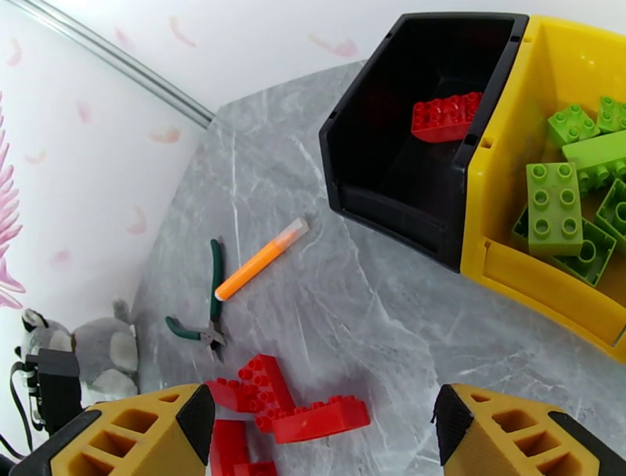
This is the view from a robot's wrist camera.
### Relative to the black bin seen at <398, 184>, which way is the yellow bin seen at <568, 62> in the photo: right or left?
right

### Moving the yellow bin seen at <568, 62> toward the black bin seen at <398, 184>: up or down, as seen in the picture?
down

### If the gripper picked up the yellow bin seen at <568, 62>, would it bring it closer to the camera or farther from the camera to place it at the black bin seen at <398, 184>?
farther

